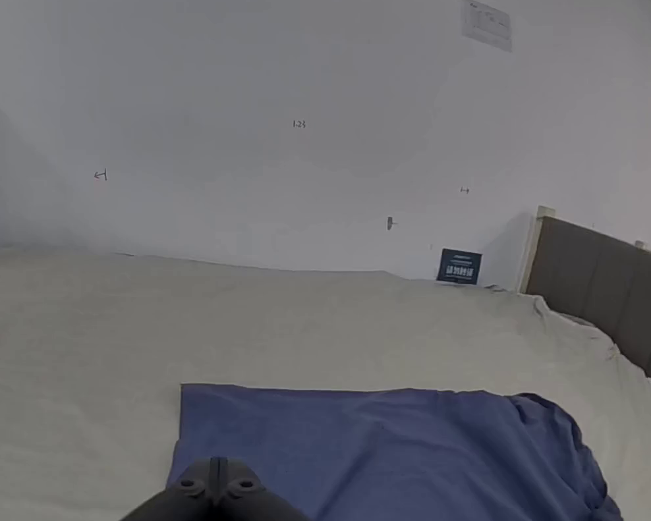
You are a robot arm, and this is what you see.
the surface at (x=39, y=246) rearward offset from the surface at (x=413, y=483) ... 66.6 cm
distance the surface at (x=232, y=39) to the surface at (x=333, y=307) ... 88.2 cm
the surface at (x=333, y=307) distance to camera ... 88.7 cm
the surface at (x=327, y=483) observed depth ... 36.7 cm
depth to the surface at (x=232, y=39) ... 104.5 cm
